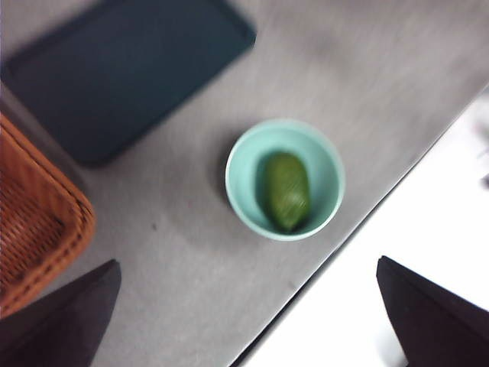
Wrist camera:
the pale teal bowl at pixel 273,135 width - 12.0 cm.
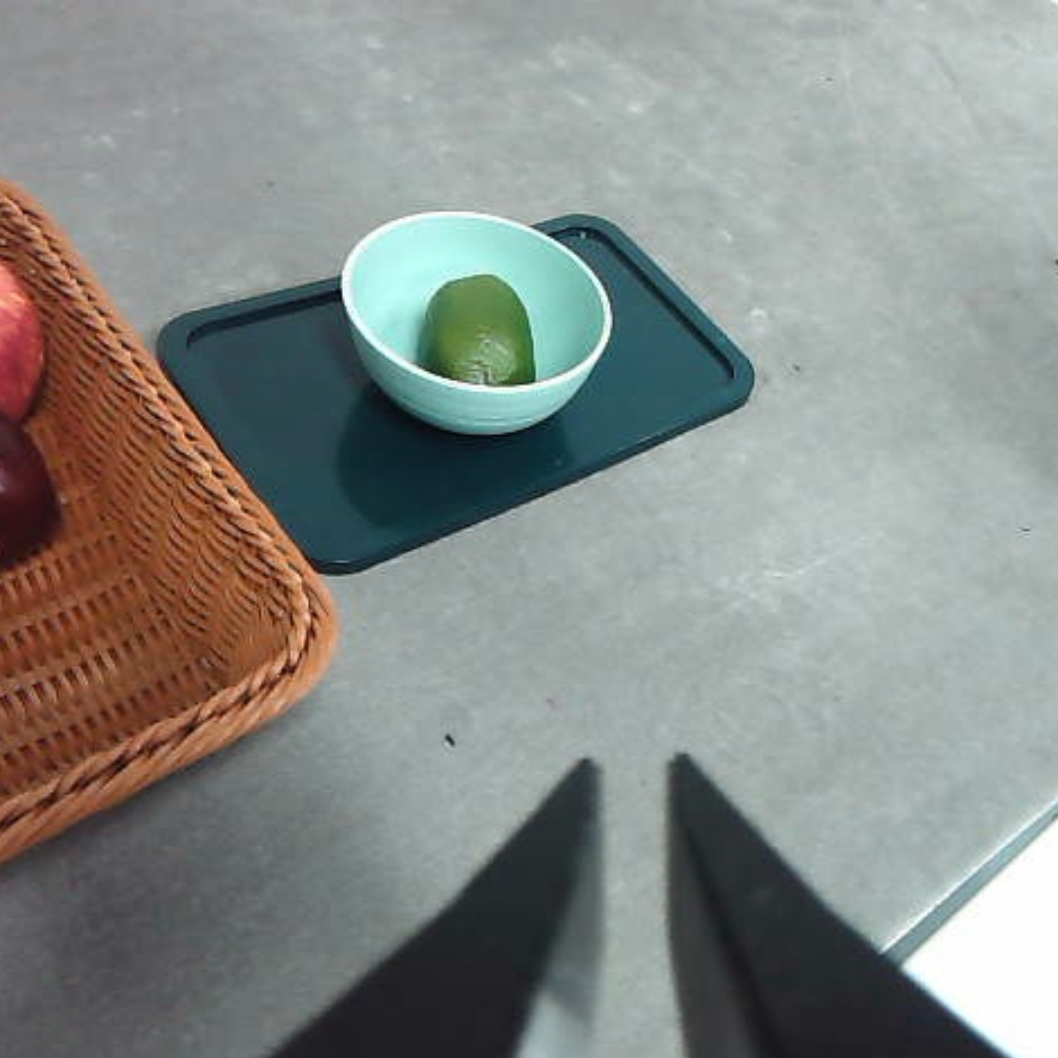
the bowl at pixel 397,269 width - 11.5 cm.
